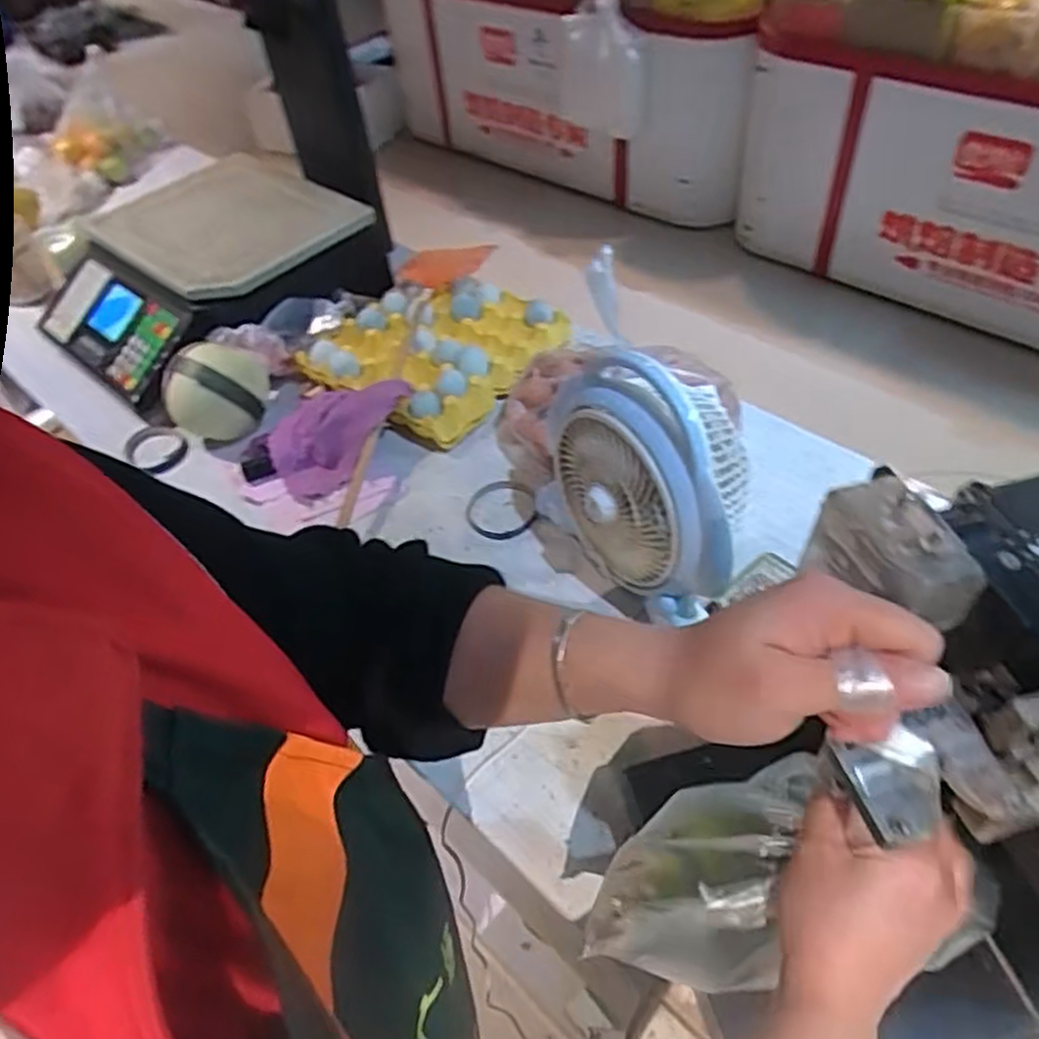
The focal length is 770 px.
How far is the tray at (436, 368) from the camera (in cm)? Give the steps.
Opposite edges: (296, 365), (569, 324)
Physical size ≈ 39.0 cm
Size in the image = √((569 − 296)² + (365 − 324)²) = 276 px
Depth = focal length × physical size ÷ size in the image = 770 × 39.0 ÷ 276 = 108.8 cm
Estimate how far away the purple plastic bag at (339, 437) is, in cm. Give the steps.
Opposite edges: (385, 380), (302, 502)
Physical size ≈ 19.2 cm
Size in the image = √((385 − 302)² + (502 − 380)²) = 148 px
Depth = focal length × physical size ÷ size in the image = 770 × 19.2 ÷ 148 = 99.9 cm
